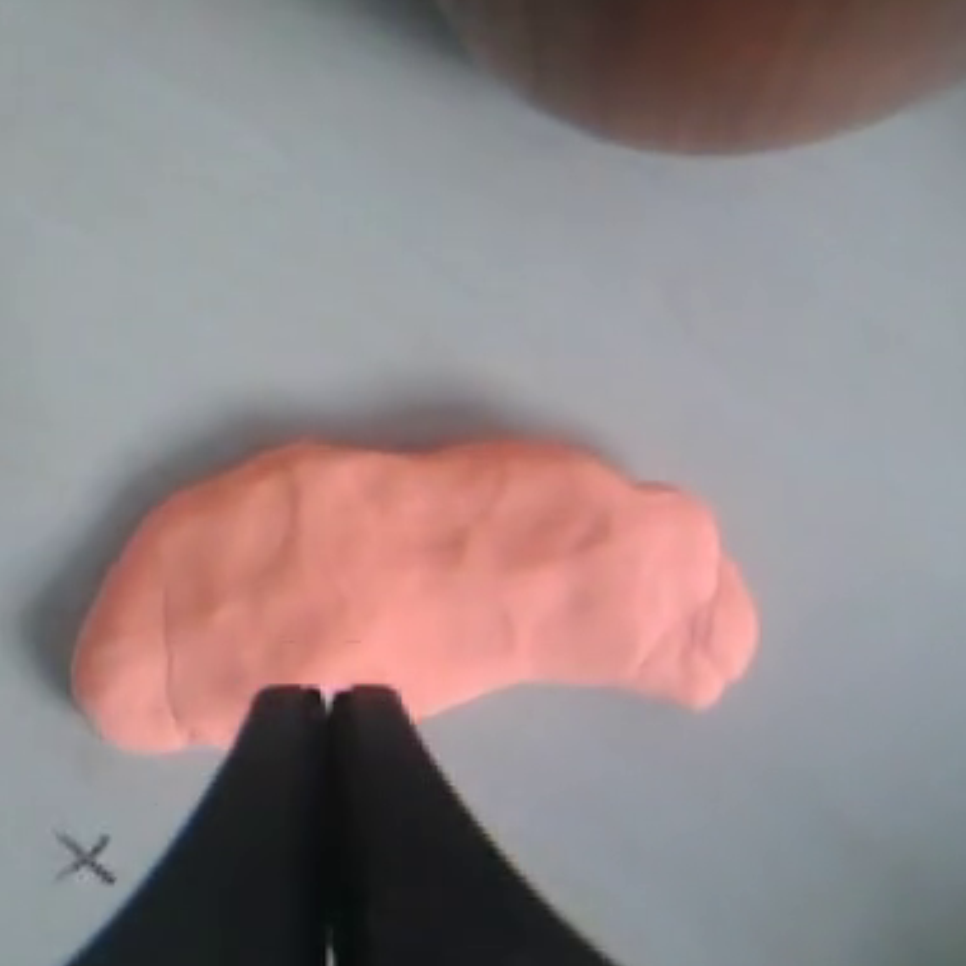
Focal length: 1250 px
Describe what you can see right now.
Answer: A lumpy piece of orange-pink, dough-like material lies on a pale grey surface beyond black gripper fingers, with a blurry brown rounded object at the top edge and a small dark mark at the lower left.
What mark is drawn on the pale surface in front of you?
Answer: A dark X
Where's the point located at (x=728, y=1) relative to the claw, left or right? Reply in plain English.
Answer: Hmm, right.
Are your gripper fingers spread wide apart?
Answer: No, they're nearly closed
